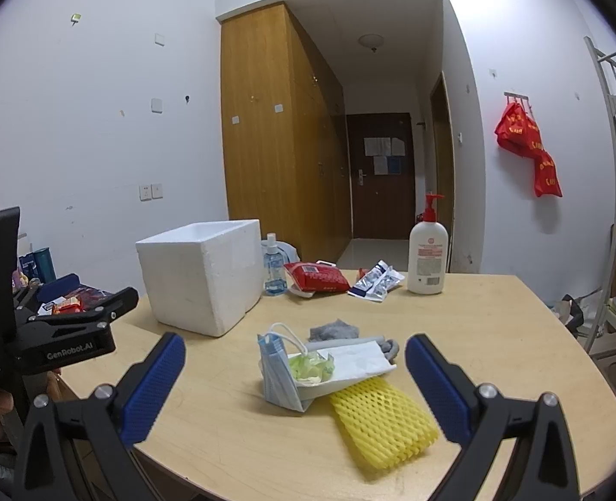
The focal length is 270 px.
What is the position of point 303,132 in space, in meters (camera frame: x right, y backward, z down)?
(-0.029, -1.905, -0.911)

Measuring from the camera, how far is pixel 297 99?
1.771 metres

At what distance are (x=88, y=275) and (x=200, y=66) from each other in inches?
63.27

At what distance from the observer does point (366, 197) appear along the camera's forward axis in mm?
4134

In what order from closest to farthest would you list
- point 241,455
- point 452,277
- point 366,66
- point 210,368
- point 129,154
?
point 241,455 → point 210,368 → point 452,277 → point 129,154 → point 366,66

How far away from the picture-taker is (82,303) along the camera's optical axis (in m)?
0.464

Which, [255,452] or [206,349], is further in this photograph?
[206,349]

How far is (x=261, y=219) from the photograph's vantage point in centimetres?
195.8

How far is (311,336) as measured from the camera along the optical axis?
37.8 cm

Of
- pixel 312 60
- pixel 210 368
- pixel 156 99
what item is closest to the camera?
pixel 210 368

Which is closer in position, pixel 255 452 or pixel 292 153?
pixel 255 452

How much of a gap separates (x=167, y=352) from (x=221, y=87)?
2.242 meters

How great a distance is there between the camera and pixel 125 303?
16.8 cm

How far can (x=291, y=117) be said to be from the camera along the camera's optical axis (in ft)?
5.519

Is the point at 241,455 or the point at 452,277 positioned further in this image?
the point at 452,277

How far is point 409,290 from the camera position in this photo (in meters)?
0.516

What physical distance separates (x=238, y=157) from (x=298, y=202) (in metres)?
0.592

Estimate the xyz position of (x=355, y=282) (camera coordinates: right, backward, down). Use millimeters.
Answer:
(108, -585, 72)

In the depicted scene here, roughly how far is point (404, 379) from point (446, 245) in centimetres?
29.7

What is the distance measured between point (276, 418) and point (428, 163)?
149.20 inches

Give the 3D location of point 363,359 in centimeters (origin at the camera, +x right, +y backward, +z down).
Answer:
(6.3, -27.7, 12.2)

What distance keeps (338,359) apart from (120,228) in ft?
4.186

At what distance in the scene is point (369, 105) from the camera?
3.712m
